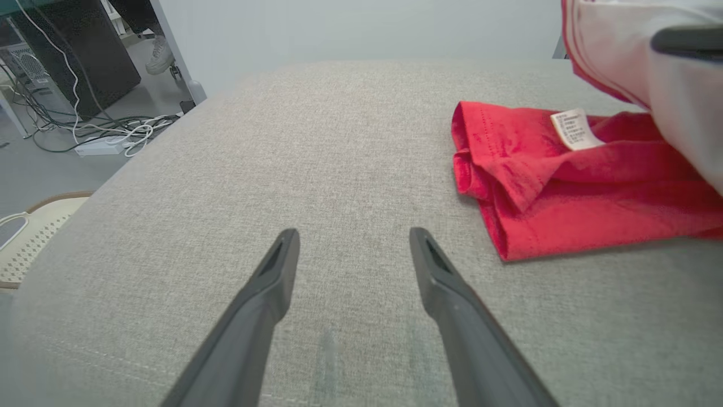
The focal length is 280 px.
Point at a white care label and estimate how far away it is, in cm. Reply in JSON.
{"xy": [574, 129], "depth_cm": 17.5}
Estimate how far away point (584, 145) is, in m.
0.170
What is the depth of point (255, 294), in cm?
7.4
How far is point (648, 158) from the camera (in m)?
0.159
